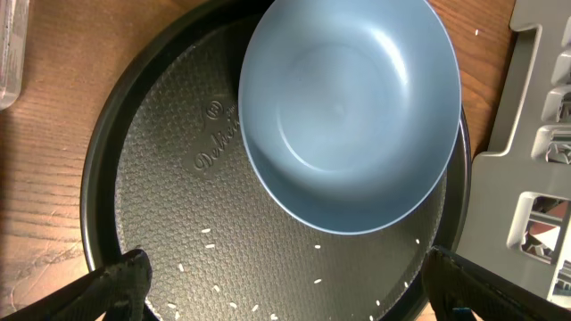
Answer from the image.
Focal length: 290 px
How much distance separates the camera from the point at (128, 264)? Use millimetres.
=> 82
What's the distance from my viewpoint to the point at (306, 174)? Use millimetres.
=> 258
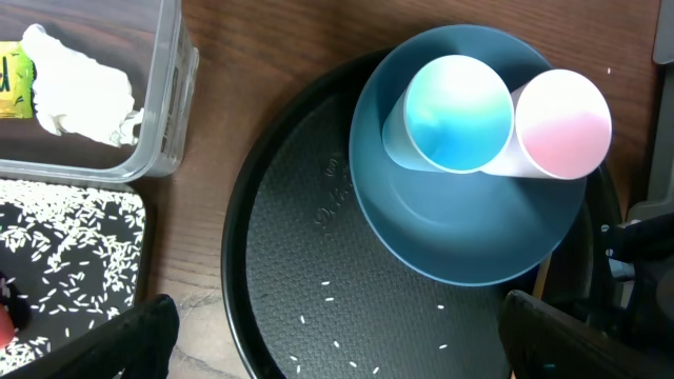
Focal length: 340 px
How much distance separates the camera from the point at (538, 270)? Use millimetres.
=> 321
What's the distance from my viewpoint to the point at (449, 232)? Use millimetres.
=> 300
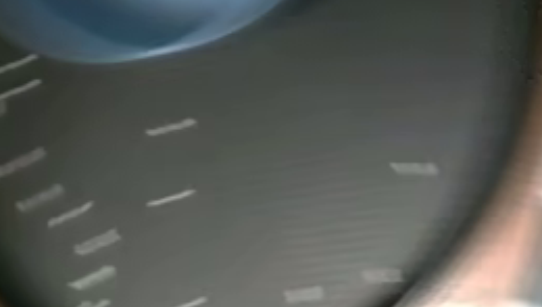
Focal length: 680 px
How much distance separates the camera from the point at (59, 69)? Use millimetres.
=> 382
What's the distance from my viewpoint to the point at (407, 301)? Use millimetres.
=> 291
